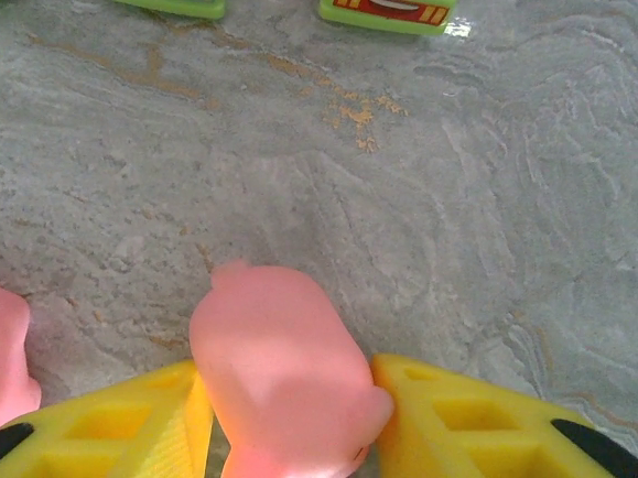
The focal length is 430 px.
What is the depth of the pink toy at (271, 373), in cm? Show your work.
Physical size ≈ 2.9 cm
Edge pixels: (207, 389), (362, 352)
Apparent size = √((362 - 207)² + (389 - 352)²) = 159 px
Distance = focal length × physical size / apparent size = 430 × 2.9 / 159 = 7.8 cm
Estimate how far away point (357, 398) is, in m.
0.075
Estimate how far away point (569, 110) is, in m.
0.105
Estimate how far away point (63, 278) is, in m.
0.100
